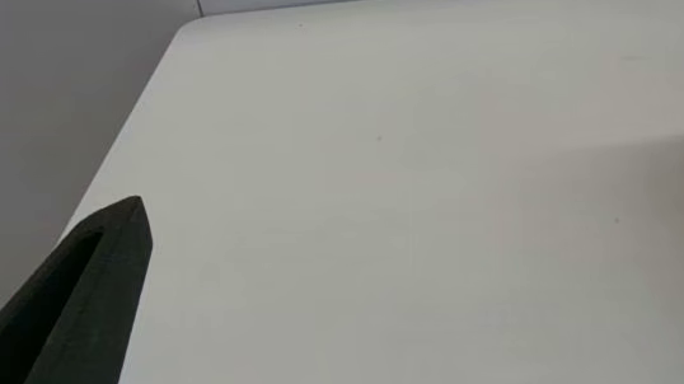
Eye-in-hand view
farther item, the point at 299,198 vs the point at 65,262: point at 299,198
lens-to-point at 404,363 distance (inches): 15.1
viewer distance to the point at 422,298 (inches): 16.5
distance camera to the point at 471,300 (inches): 16.2
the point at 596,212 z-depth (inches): 17.8
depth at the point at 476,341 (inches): 15.3
